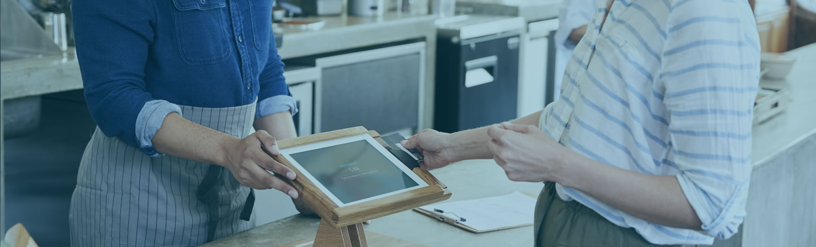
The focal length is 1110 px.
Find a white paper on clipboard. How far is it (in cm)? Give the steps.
Pixel: (490, 211)
Edges: (420, 208), (534, 211)
Size in the image = sqrt((534 - 420)^2 + (211 - 208)^2) = 114 px
True size: about 21.5 cm
Depth = focal length * true size / size in the image = 1110 * 21.5 / 114 = 209.3 cm
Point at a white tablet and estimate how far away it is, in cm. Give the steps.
Pixel: (352, 169)
Edges: (281, 153), (426, 184)
Size in the image = sqrt((426 - 281)^2 + (184 - 153)^2) = 148 px
True size: about 23.6 cm
Depth = focal length * true size / size in the image = 1110 * 23.6 / 148 = 177.0 cm
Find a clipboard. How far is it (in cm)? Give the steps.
Pixel: (465, 222)
Edges: (414, 210), (533, 215)
Size in the image = sqrt((533 - 414)^2 + (215 - 210)^2) = 119 px
True size: about 21.8 cm
Depth = focal length * true size / size in the image = 1110 * 21.8 / 119 = 203.3 cm
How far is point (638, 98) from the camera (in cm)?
150.5
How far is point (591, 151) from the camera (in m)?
1.553
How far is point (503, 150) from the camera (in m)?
1.569
